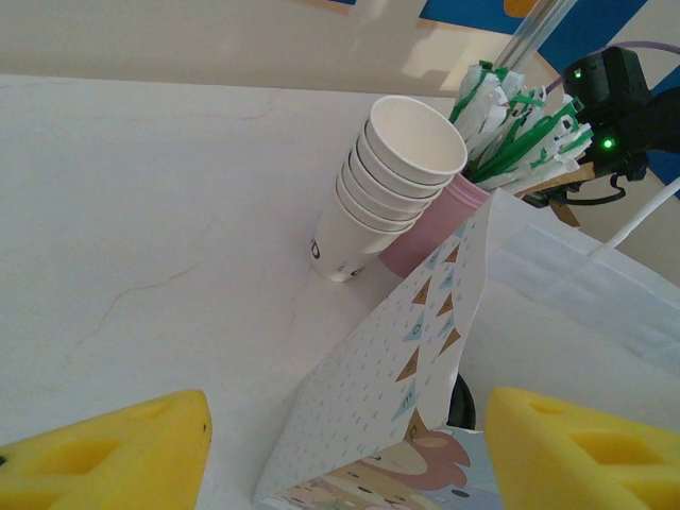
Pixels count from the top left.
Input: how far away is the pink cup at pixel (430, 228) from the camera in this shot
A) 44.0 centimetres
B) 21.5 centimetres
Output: A
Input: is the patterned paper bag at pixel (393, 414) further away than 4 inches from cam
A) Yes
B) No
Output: A
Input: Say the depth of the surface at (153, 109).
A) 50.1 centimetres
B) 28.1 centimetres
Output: A
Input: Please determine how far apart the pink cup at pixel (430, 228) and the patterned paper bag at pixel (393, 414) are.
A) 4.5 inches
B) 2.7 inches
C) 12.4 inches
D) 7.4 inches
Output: C
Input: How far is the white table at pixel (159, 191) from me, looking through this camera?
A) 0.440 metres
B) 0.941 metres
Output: A
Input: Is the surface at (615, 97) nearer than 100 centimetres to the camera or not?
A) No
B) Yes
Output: B
